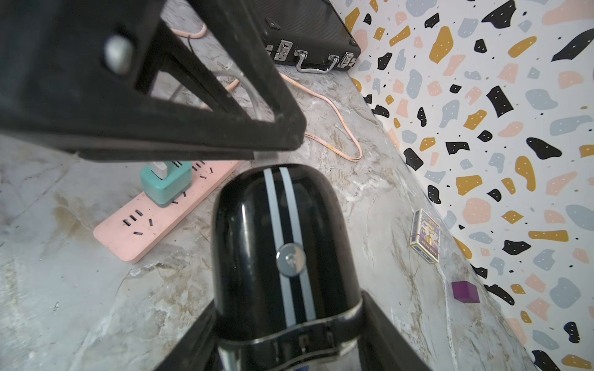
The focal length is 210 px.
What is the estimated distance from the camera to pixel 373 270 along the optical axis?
0.346 m

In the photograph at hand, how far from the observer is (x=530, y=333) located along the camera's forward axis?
45.9 centimetres

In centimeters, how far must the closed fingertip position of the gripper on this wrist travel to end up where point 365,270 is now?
28.4

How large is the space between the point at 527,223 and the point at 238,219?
0.606 m

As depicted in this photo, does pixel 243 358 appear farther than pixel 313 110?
No

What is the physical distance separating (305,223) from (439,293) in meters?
0.459

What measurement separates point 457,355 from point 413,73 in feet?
1.761

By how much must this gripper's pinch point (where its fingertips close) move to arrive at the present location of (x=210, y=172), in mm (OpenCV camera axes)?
(-102, -64, 165)

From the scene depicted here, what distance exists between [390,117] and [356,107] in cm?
10.6

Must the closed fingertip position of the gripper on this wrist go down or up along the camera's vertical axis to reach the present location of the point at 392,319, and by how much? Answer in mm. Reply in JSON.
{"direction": "down", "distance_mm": 147}

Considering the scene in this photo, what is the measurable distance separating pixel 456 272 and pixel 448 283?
0.046 metres

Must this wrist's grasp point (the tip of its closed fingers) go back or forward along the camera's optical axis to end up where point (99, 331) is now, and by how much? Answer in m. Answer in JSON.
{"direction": "forward", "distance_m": 0.089}

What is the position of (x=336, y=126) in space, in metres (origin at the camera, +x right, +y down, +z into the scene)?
(0.098, -0.118, 0.460)

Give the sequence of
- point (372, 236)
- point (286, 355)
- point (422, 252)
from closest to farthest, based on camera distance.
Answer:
point (286, 355) < point (372, 236) < point (422, 252)

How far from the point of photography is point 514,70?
1.240ft

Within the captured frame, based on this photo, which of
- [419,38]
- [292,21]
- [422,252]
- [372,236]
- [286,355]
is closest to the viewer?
[286,355]

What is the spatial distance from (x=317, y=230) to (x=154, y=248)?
0.740 feet

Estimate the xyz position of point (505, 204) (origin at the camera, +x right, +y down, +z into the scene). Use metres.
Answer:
(0.448, 0.040, 0.435)

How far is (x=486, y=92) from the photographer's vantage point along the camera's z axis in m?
0.413

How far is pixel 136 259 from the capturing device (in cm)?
20.4

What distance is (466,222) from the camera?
49.5 cm

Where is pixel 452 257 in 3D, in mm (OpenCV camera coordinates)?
(353, 150, 457)

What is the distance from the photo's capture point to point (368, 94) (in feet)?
1.920

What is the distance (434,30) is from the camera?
445 millimetres

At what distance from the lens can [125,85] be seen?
45 millimetres

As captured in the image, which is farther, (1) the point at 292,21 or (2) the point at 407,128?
(2) the point at 407,128

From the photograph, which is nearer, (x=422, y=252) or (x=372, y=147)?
(x=422, y=252)
